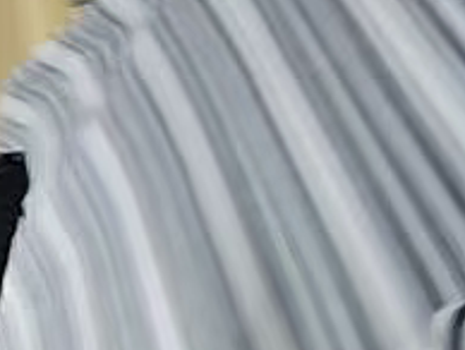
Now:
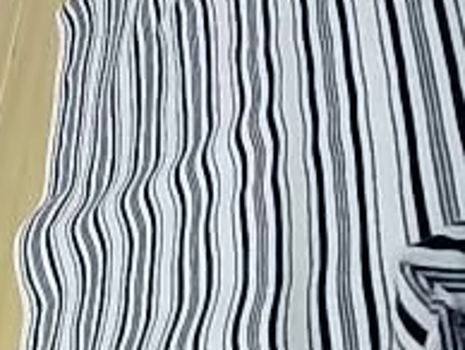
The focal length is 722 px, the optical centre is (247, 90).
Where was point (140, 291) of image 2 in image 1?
out of view
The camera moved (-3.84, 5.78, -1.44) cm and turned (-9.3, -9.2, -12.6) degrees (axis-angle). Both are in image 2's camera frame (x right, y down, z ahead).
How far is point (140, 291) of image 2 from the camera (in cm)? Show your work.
Same point in image 1: out of view, so can't triangulate
Depth by eye ≈ 26.2 cm
